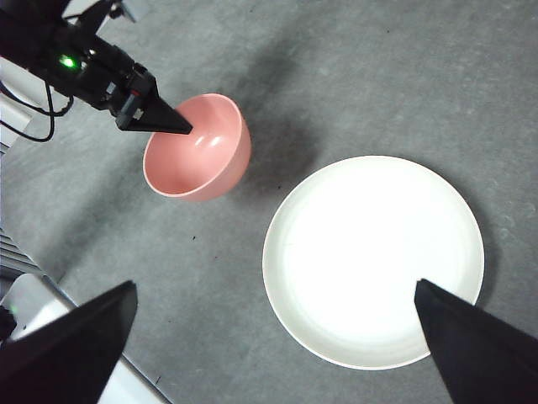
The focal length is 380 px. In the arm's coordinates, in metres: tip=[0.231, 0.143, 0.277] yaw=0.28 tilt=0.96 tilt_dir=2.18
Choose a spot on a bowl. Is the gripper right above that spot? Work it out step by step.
Bowl: at (201, 151)
Where the gripper would land: (395, 369)
Gap right in the image ≈ -0.188 m
Gap up in the image ≈ 0.247 m
Image right, in the arm's axes = (cos(yaw), sin(yaw)) = (cos(0.28), sin(0.28)) = (0.961, 0.276)
Image up, in the arm's axes = (-sin(yaw), cos(yaw)) = (-0.276, 0.961)
Move = gap right · image right + gap up · image up = -0.188 · (0.961, 0.276) + 0.247 · (-0.276, 0.961) = (-0.249, 0.185) m
Target = tip + move = (0.231, 0.143) + (-0.249, 0.185) = (-0.018, 0.328) m
Distance to move = √((-0.249)² + 0.185²) = 0.310 m
Lined up (within 0.02 m)? 0.310 ≥ 0.02, so no
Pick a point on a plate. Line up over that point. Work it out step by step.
Plate: at (375, 257)
Where the gripper would land: (395, 369)
Gap right in the image ≈ -0.006 m
Gap up in the image ≈ 0.099 m
Image right, in the arm's axes = (cos(yaw), sin(yaw)) = (cos(0.28), sin(0.28)) = (0.961, 0.276)
Image up, in the arm's axes = (-sin(yaw), cos(yaw)) = (-0.276, 0.961)
Move = gap right · image right + gap up · image up = -0.006 · (0.961, 0.276) + 0.099 · (-0.276, 0.961) = (-0.033, 0.093) m
Target = tip + move = (0.231, 0.143) + (-0.033, 0.093) = (0.198, 0.236) m
Distance to move = √((-0.033)² + 0.093²) = 0.099 m
Lined up before moving (within 0.02 m)? 0.099 ≥ 0.02, so no
